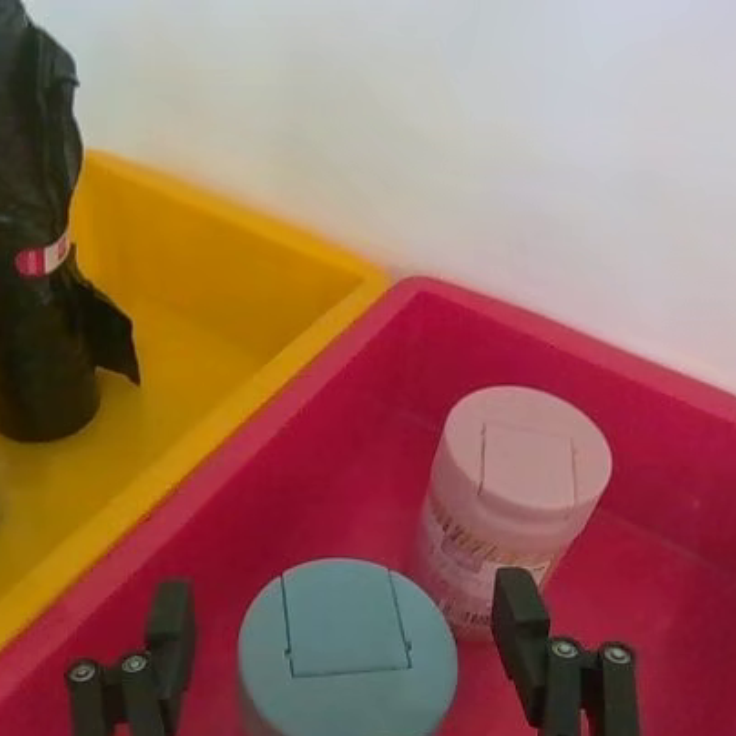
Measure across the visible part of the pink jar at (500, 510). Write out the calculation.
Actual span ≈ 4.6 cm
Edge pixels: (431, 476), (571, 546)
Span in pixels = sqrt((571 - 431)^2 + (546 - 476)^2) = 157 px
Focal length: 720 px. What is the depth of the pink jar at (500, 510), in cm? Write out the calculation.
Distance from the camera = focal length * actual span / span in pixels = 720 * 4.6 / 157 = 21.1 cm
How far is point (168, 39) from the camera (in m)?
0.313
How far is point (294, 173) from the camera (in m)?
0.317
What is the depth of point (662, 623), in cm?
26.3
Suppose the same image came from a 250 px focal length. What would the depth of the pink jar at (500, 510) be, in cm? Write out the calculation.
Distance from the camera = focal length * actual span / span in pixels = 250 * 4.6 / 157 = 7.3 cm
